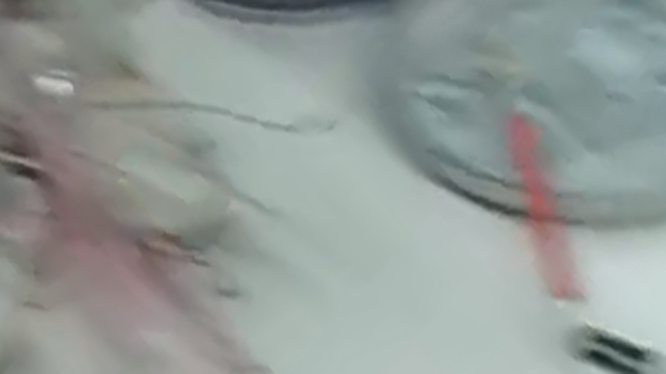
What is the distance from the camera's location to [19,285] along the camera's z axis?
342 mm

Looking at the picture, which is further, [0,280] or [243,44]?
[243,44]

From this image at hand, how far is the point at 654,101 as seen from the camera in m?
0.394

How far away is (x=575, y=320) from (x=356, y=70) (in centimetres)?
12.4

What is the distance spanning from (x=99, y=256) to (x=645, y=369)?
141mm

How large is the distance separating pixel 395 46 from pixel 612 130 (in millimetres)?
77

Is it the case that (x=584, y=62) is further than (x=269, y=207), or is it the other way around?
(x=584, y=62)

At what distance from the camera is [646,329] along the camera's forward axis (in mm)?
332

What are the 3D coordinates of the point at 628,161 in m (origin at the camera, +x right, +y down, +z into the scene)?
(0.082, -0.007, 0.377)

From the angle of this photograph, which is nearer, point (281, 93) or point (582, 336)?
point (582, 336)

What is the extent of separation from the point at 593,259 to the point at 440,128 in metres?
0.069

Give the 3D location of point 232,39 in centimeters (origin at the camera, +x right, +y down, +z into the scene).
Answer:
(-3.3, -4.8, 43.5)

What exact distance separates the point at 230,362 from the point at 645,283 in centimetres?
10.7

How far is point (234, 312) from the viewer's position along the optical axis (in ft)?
1.165

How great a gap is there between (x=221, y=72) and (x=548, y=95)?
0.333 ft

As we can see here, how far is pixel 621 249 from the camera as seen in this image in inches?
13.83

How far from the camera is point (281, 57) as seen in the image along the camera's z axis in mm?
427

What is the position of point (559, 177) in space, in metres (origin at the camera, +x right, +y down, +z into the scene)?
(0.061, -0.003, 0.366)

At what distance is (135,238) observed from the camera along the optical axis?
352 mm

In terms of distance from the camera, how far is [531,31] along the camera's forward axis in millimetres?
418

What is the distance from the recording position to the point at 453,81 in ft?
1.356
